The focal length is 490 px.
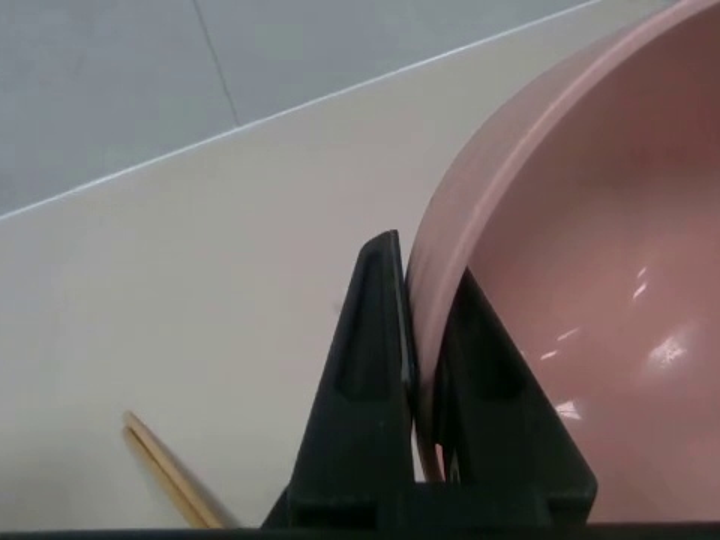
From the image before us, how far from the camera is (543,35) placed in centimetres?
60.9

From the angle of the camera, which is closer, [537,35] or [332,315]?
[332,315]

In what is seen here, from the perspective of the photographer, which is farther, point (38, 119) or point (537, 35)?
point (537, 35)

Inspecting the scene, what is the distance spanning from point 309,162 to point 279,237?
0.10 meters

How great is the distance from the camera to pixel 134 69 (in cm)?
43.7

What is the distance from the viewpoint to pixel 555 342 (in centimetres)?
15.3

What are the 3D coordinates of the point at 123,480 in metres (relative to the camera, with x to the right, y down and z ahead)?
(-0.143, 0.128, 0.297)

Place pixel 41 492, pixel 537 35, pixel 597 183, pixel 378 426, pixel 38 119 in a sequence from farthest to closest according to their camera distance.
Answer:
1. pixel 537 35
2. pixel 38 119
3. pixel 41 492
4. pixel 597 183
5. pixel 378 426

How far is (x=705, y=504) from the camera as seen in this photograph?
0.14 metres

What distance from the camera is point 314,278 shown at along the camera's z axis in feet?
1.28

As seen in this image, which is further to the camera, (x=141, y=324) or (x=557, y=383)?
(x=141, y=324)

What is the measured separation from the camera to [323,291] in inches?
14.94

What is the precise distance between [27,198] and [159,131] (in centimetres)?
13.5

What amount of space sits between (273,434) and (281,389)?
3.1cm

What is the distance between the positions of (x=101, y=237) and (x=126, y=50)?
0.16 metres

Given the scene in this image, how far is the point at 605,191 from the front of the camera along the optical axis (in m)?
0.14

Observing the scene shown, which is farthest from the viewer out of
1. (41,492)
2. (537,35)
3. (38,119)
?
(537,35)

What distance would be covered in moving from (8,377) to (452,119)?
446mm

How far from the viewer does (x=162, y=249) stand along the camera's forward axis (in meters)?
0.41

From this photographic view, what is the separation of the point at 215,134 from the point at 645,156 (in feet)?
1.49

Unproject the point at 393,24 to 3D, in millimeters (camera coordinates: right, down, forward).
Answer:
(37, -264, 527)

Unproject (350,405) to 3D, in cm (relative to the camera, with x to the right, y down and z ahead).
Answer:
(-0.1, 2.0, 7.3)

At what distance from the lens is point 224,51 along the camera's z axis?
18.29 inches
